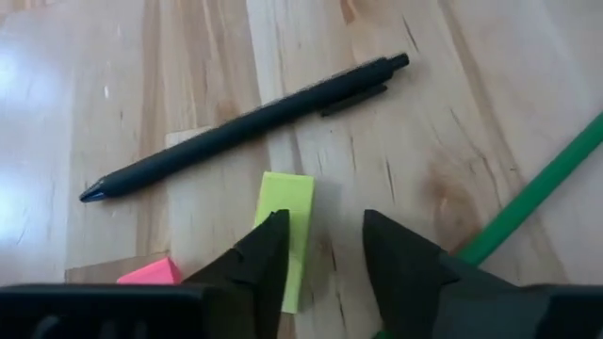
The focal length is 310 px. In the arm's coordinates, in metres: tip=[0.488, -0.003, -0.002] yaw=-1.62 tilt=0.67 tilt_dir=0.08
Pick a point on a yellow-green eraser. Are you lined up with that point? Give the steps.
Yellow-green eraser: at (291, 193)
Where the gripper would land if lowered vertically: (332, 228)
Gap right in the picture ≈ -0.014 m
Gap up in the picture ≈ 0.011 m
Picture right, in the arm's axes = (cos(yaw), sin(yaw)) = (cos(-1.62), sin(-1.62)) = (-0.049, -0.999)
Picture up, in the arm's axes = (-sin(yaw), cos(yaw)) = (0.999, -0.049)
Move = gap right * picture right + gap up * picture up = -0.014 * (-0.049, -0.999) + 0.011 * (0.999, -0.049) = (0.012, 0.013) m
Target = tip + move = (0.488, -0.003) + (0.012, 0.013) = (0.500, 0.010) m
Length of the move = sqrt(0.012^2 + 0.013^2) = 0.018 m
Lined up (within 0.02 m)? 0.018 < 0.02, so yes
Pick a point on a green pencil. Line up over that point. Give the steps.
Green pencil: at (540, 191)
Where the gripper would land if lowered vertically: (332, 228)
Gap right in the picture ≈ 0.077 m
Gap up in the picture ≈ 0.011 m
Picture right, in the arm's axes = (cos(yaw), sin(yaw)) = (cos(-1.62), sin(-1.62)) = (-0.049, -0.999)
Picture up, in the arm's axes = (-sin(yaw), cos(yaw)) = (0.999, -0.049)
Move = gap right * picture right + gap up * picture up = 0.077 * (-0.049, -0.999) + 0.011 * (0.999, -0.049) = (0.007, -0.077) m
Target = tip + move = (0.488, -0.003) + (0.007, -0.077) = (0.495, -0.080) m
Length of the move = sqrt(0.007^2 + (-0.077)^2) = 0.077 m
Lined up before moving (within 0.02 m)? 0.077 >= 0.02, so no
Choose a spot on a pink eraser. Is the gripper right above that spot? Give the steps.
Pink eraser: at (151, 274)
Where the gripper would land if lowered vertically: (332, 228)
Gap right in the picture ≈ -0.066 m
Gap up in the picture ≈ -0.017 m
Picture right, in the arm's axes = (cos(yaw), sin(yaw)) = (cos(-1.62), sin(-1.62)) = (-0.049, -0.999)
Picture up, in the arm's axes = (-sin(yaw), cos(yaw)) = (0.999, -0.049)
Move = gap right * picture right + gap up * picture up = -0.066 * (-0.049, -0.999) + (-0.017) * (0.999, -0.049) = (-0.014, 0.067) m
Target = tip + move = (0.488, -0.003) + (-0.014, 0.067) = (0.474, 0.064) m
Length of the move = sqrt((-0.014)^2 + 0.067^2) = 0.068 m
Lined up (within 0.02 m)? 0.068 >= 0.02, so no
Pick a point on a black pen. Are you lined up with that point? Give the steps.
Black pen: at (247, 122)
Where the gripper would land if lowered vertically: (332, 228)
Gap right in the picture ≈ -0.032 m
Gap up in the picture ≈ 0.041 m
Picture right, in the arm's axes = (cos(yaw), sin(yaw)) = (cos(-1.62), sin(-1.62)) = (-0.049, -0.999)
Picture up, in the arm's axes = (-sin(yaw), cos(yaw)) = (0.999, -0.049)
Move = gap right * picture right + gap up * picture up = -0.032 * (-0.049, -0.999) + 0.041 * (0.999, -0.049) = (0.043, 0.030) m
Target = tip + move = (0.488, -0.003) + (0.043, 0.030) = (0.531, 0.027) m
Length of the move = sqrt(0.043^2 + 0.030^2) = 0.052 m
Lined up (within 0.02 m)? 0.052 >= 0.02, so no
